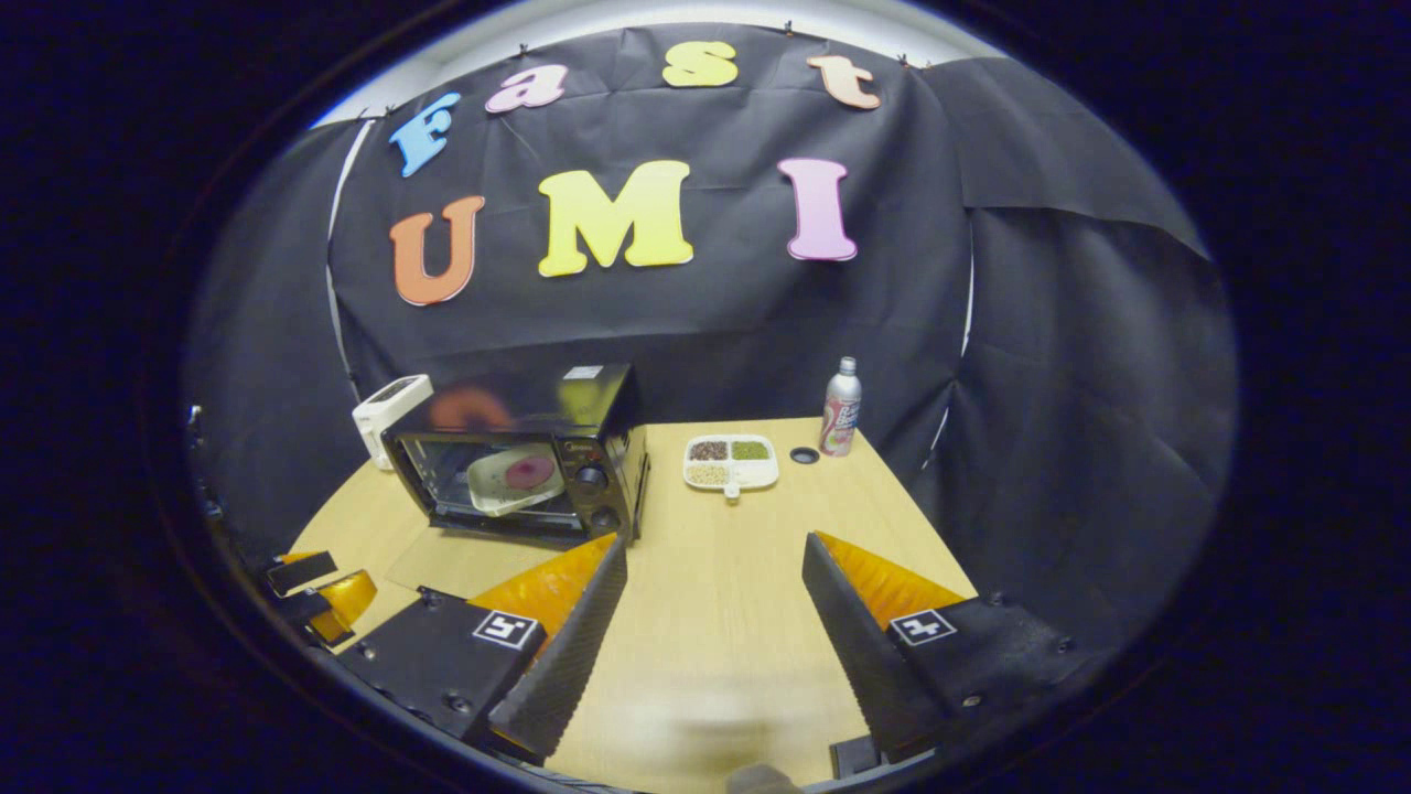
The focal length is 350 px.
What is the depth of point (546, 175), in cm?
57.9
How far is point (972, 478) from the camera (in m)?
0.708
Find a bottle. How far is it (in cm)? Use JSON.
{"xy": [844, 387], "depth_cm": 54.5}
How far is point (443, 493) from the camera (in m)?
0.408
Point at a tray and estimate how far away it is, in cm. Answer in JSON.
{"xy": [728, 472], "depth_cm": 55.6}
